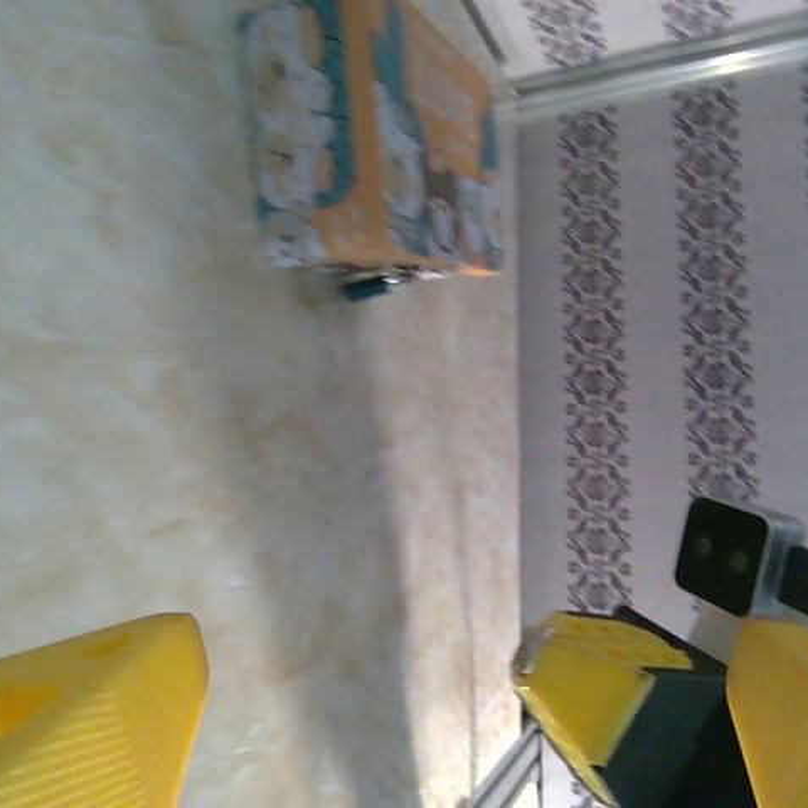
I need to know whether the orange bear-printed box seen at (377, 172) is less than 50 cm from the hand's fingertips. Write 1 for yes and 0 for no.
1

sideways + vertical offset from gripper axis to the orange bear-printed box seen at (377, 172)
left: 4.1 cm, then up: 3.7 cm

